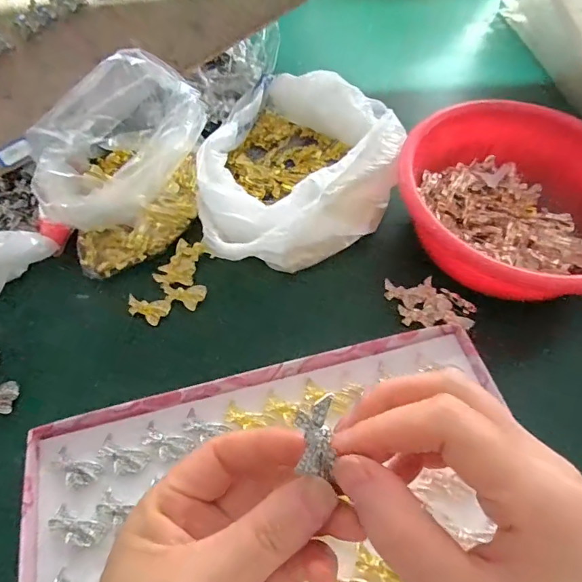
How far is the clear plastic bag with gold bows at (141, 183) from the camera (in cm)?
34.7
